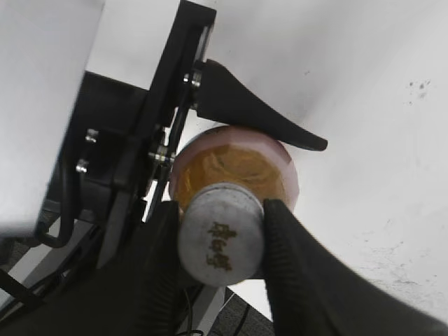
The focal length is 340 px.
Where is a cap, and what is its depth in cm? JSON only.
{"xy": [220, 239], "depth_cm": 10.5}
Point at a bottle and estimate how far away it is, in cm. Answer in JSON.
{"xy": [232, 167], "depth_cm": 13.8}
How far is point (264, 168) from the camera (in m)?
0.142
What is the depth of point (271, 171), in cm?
14.3
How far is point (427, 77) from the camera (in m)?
0.301
